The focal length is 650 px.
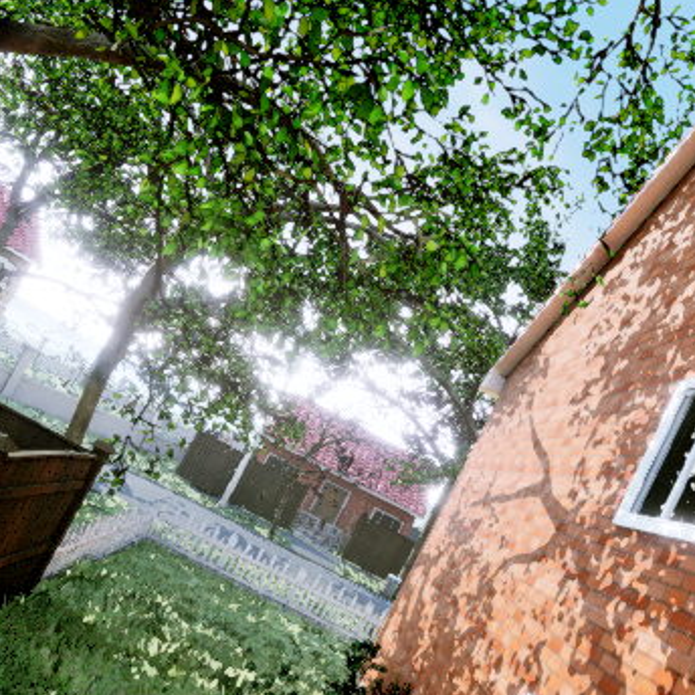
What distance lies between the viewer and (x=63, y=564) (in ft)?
35.0

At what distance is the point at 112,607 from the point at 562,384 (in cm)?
767

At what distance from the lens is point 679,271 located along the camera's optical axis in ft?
22.9

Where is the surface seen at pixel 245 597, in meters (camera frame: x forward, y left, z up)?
(15.38, 2.49, -6.24)

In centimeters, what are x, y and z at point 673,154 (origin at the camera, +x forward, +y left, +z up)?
(846, -420, 239)

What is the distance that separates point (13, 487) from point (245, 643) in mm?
6067

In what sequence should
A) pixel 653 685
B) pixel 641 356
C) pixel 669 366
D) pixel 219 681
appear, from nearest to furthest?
pixel 653 685 → pixel 669 366 → pixel 641 356 → pixel 219 681

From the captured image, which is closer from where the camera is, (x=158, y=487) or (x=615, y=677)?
(x=615, y=677)

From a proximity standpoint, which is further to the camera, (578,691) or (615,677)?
(578,691)

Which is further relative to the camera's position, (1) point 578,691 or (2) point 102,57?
(2) point 102,57

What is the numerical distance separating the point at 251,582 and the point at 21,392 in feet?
62.2

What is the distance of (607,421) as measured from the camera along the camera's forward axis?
6627 millimetres

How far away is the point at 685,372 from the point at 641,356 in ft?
3.73

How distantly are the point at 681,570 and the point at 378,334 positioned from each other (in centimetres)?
297

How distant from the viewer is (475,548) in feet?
27.8

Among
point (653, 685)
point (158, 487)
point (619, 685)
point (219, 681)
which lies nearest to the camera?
point (653, 685)

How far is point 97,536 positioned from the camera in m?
11.8

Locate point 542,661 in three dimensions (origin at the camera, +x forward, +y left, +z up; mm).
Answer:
(5125, -1678, -2714)

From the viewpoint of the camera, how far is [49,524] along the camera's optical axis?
907cm

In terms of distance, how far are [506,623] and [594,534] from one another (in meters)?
1.50

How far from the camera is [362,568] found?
103 feet

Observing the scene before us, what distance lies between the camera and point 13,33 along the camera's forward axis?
7261mm

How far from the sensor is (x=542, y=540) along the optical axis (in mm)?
6517
